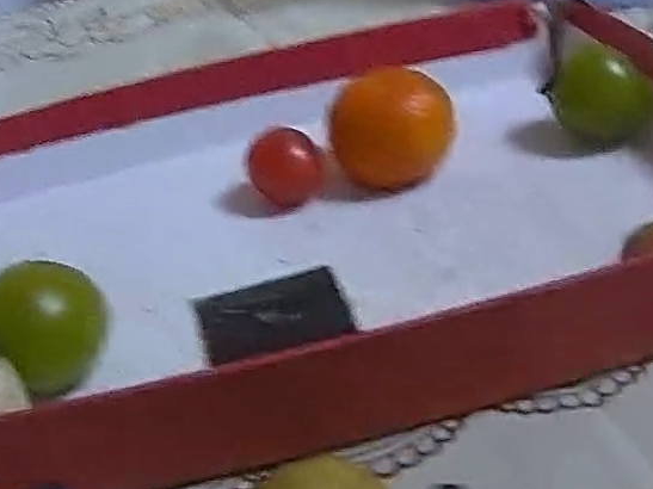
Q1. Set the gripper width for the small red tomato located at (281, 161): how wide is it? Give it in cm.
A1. roughly 2.7 cm

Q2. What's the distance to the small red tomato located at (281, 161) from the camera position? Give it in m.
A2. About 0.292 m.

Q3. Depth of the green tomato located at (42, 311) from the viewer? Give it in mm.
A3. Looks like 221 mm.

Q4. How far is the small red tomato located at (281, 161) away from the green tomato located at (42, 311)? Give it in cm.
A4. roughly 10.6 cm

